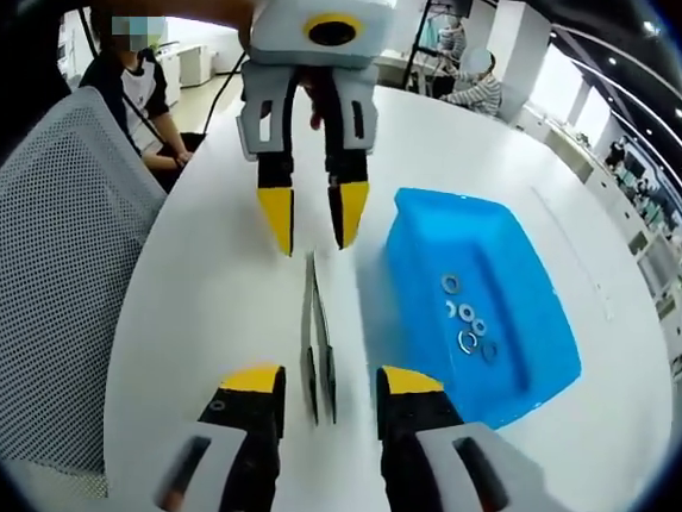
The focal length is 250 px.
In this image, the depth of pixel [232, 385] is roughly 8.3 cm.
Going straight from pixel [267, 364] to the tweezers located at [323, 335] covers 4.1 cm.
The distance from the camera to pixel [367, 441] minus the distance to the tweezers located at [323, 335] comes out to -4.0 cm.
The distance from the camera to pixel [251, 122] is 12.8 cm.
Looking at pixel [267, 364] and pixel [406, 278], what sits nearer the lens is pixel [267, 364].
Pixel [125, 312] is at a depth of 13.2 cm.
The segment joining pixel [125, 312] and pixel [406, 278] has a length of 20.9 cm.
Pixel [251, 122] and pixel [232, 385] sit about 13.9 cm from each other.
